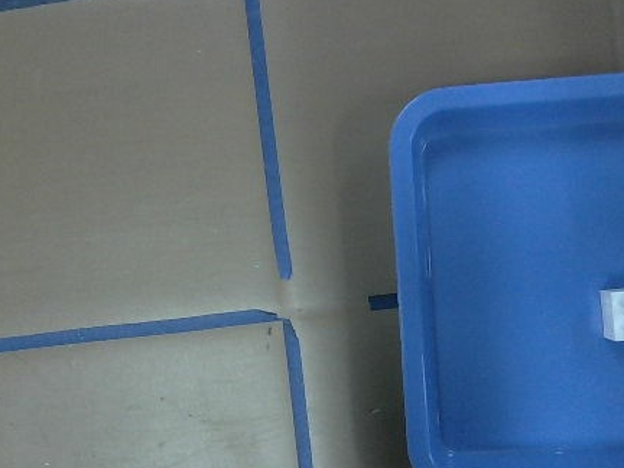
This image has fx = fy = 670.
The distance separating the tray seen at (423,358) and point (78,356) is roughly 244 millimeters.
The z-distance from the camera to the tray seen at (423,358) is 428 millimeters.
From the lens, point (535,227) is about 456 millimeters away.
